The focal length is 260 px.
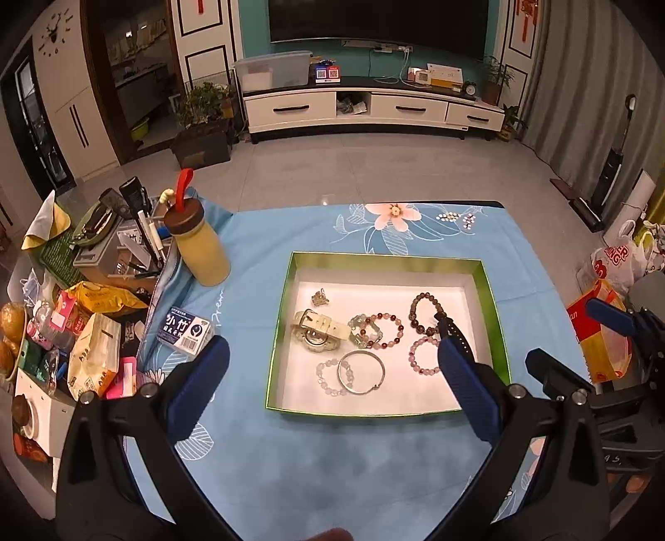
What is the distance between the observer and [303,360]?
322mm

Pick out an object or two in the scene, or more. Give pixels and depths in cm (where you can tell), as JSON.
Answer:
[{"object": "card box", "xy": [185, 331], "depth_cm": 31.0}, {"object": "small charm", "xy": [320, 296], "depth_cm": 36.5}, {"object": "green-rimmed box", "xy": [385, 259], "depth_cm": 34.2}, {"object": "yellow bottle", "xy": [200, 246], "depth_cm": 33.9}, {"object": "silver bangle", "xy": [360, 371]}, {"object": "cream watch", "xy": [318, 329], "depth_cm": 28.8}]

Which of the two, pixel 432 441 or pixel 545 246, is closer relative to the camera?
pixel 432 441

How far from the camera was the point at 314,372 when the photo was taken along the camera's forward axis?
31.1 cm

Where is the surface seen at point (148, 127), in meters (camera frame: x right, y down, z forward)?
(-2.193, -1.611, 2.118)

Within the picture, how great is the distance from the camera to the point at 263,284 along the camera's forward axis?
0.398 meters

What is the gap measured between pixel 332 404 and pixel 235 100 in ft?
6.289

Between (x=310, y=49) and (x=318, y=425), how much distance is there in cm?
205.5

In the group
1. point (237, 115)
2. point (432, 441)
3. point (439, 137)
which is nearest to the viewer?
point (432, 441)

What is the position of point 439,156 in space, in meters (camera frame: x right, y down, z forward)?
(0.742, -0.748, 1.561)

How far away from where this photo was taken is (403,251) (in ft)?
1.436

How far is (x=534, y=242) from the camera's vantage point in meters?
1.066

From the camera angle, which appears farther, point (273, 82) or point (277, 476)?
point (273, 82)

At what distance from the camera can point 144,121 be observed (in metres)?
2.041

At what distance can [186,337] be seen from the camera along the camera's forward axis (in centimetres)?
30.5

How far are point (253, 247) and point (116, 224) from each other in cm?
29.1

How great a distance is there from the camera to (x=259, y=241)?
1.489ft

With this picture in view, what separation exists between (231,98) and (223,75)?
0.232 meters
